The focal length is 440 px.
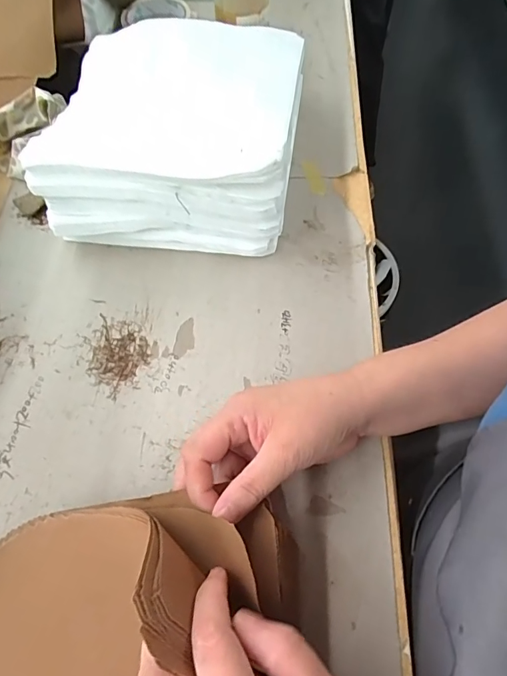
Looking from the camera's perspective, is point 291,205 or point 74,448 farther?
point 291,205

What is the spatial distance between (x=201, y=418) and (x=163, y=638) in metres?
0.16

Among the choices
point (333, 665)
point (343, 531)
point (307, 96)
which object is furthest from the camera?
point (307, 96)

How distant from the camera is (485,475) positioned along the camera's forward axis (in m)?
0.21

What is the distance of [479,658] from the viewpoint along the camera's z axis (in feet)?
0.59

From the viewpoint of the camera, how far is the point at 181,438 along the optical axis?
33.7cm

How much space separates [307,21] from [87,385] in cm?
53.6

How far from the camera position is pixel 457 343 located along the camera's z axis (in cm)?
31.7

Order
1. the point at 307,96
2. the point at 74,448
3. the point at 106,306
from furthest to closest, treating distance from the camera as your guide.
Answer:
the point at 307,96, the point at 106,306, the point at 74,448

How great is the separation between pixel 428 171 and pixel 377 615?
1715 millimetres

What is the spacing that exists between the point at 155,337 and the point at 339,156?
27.3cm

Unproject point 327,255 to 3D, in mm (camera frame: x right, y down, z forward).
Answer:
(68, -77, 406)

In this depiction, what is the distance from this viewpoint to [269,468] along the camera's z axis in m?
0.26

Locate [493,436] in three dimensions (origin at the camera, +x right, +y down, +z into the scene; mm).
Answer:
(128, 52, 232)

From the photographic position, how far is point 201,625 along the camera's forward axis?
207 millimetres

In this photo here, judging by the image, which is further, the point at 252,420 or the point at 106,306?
the point at 106,306

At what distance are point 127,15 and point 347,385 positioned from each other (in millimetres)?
565

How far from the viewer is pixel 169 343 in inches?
14.69

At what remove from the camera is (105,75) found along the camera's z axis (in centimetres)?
43.3

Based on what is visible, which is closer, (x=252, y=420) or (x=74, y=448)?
(x=252, y=420)

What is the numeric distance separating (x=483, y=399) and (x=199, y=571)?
231mm

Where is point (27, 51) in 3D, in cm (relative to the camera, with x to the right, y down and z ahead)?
(-24.3, -30.7, 46.9)

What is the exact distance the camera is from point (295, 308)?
1.250 ft
